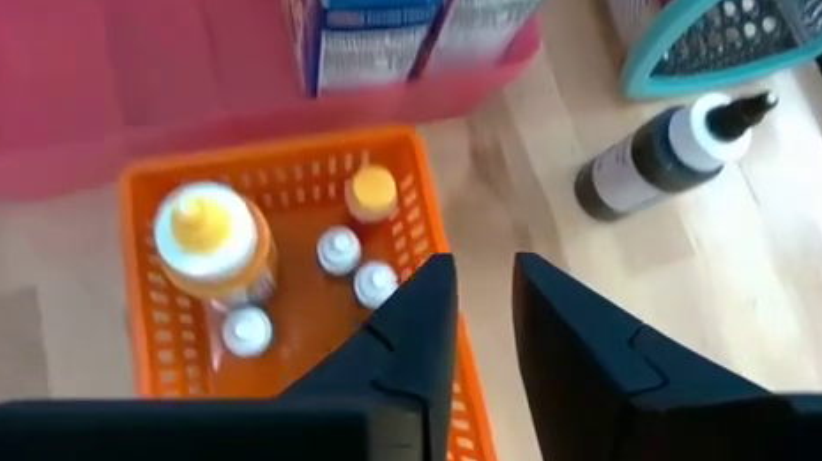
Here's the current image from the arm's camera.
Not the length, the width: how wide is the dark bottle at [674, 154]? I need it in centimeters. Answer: 3.3 centimeters
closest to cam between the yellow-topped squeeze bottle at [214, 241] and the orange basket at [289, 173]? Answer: The yellow-topped squeeze bottle
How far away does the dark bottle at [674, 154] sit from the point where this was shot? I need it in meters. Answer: 0.229 meters
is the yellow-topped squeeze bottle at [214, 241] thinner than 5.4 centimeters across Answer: Yes
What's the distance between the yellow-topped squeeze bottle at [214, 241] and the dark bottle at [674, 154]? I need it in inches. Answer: 6.8 inches
